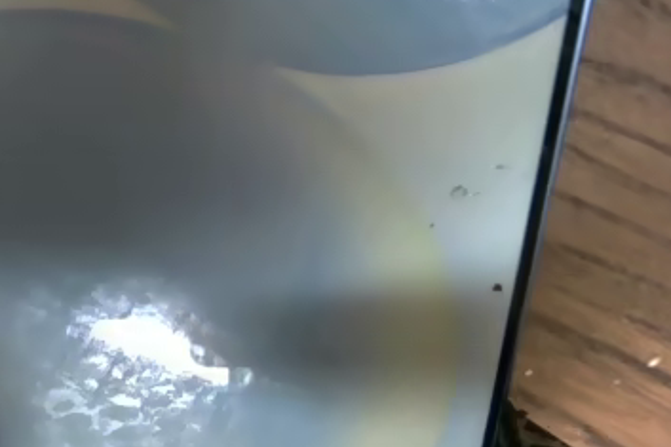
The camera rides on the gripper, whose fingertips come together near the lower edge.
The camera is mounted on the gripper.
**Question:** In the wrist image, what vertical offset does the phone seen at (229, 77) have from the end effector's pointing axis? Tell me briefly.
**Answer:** 5.6 centimetres up in the wrist view.

